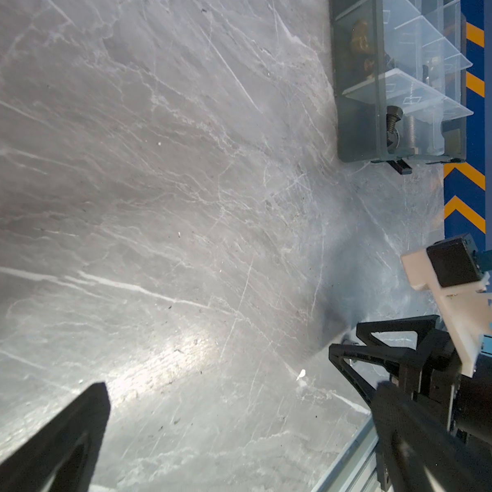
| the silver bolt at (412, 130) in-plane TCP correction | right 22.3 centimeters, up 4.8 centimeters |
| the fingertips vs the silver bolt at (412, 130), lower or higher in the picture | lower |
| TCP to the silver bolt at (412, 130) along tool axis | 32.2 centimeters |
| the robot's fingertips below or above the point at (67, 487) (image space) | above |
